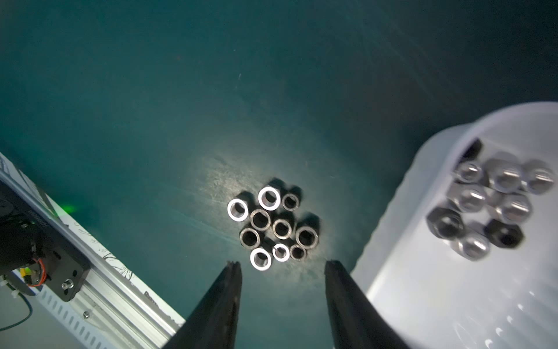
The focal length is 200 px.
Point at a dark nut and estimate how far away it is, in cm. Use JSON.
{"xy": [504, 235], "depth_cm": 16.9}
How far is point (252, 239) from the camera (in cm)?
21.3
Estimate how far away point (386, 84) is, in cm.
17.7
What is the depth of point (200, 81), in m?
0.21
